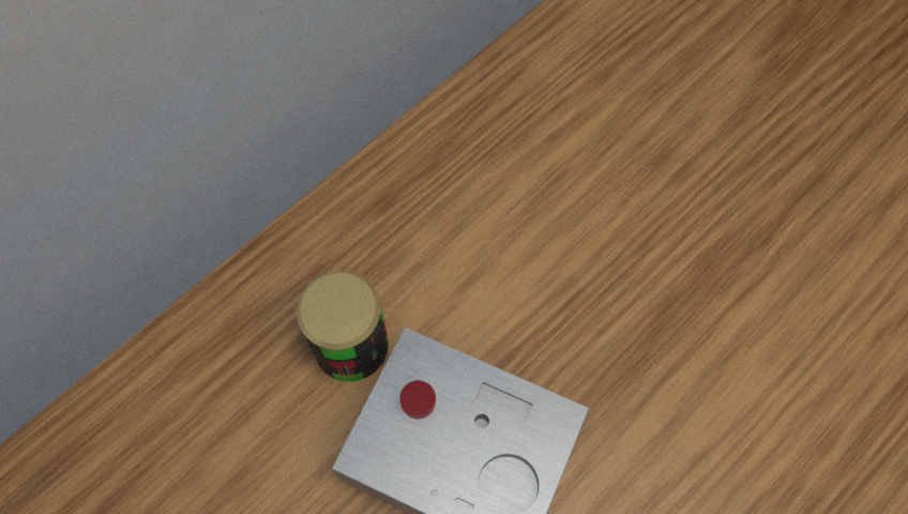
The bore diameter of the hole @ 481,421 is 1.3cm.
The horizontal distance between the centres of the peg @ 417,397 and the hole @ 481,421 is 5.9cm.
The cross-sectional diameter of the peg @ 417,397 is 3.2cm.
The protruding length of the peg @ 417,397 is 1.3cm.
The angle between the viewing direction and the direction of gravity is 24°.
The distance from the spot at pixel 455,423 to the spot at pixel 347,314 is 13.6cm.
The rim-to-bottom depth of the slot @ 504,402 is 0.7cm.
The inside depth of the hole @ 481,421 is 2.0cm.
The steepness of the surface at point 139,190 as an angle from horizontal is 90°.
